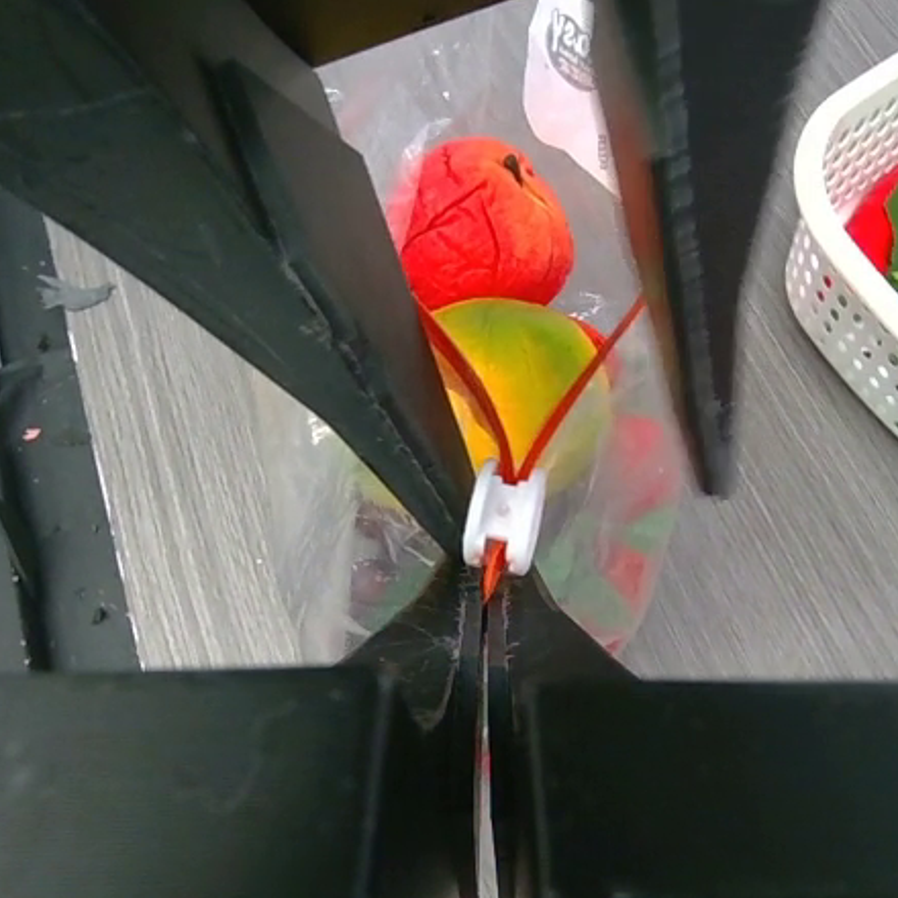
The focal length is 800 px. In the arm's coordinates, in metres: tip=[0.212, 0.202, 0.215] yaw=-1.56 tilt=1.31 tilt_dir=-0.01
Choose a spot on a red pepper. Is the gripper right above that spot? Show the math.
Red pepper: pixel (870, 227)
Spot straight below the gripper: (488, 562)
Offset right in the picture: about 0.199 m
Offset up in the picture: about 0.231 m
Picture right, in the arm's axes = (cos(yaw), sin(yaw)) = (cos(-1.56), sin(-1.56)) = (0.011, -1.000)
Picture up, in the arm's axes = (-sin(yaw), cos(yaw)) = (1.000, 0.011)
Move = offset right * picture right + offset up * picture up = 0.199 * (0.011, -1.000) + 0.231 * (1.000, 0.011) = (0.233, -0.196) m
New position = tip + move = (0.212, 0.202) + (0.233, -0.196) = (0.445, 0.006) m
Distance to move = sqrt(0.233^2 + (-0.196)^2) = 0.304 m
Lined up (within 0.02 m)? 0.304 >= 0.02, so no
